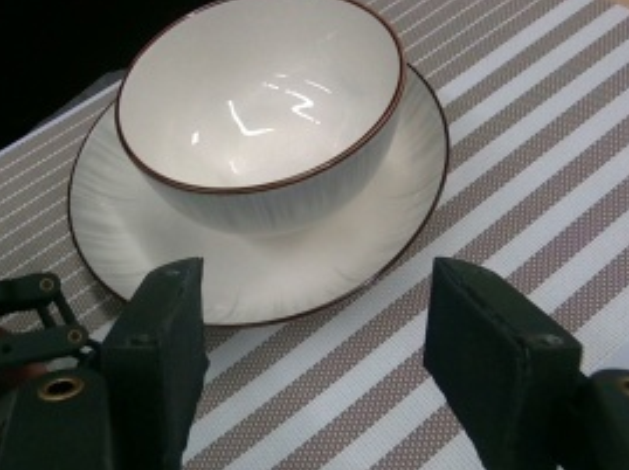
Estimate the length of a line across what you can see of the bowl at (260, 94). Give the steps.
Physical span ≈ 11.0 cm
Edge pixels: (115, 112), (396, 112)
Span in the image = 396 - 115 = 281 px
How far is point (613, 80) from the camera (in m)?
0.260
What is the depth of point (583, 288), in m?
0.209
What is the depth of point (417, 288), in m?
0.222
